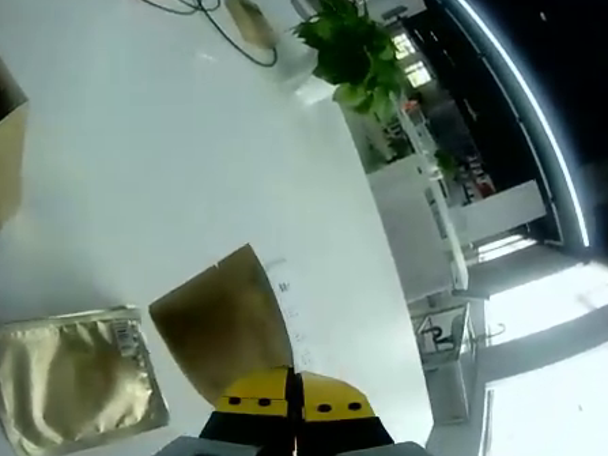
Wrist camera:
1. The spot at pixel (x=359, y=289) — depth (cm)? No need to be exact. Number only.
67
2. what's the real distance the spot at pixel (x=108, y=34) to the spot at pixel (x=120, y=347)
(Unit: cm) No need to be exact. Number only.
44
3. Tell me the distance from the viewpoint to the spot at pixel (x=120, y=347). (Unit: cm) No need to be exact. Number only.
20
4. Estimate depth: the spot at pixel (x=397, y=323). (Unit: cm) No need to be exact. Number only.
81
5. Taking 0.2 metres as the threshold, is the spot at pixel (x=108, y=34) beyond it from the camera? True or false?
True.
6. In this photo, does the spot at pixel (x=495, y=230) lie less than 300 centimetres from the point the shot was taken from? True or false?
False.
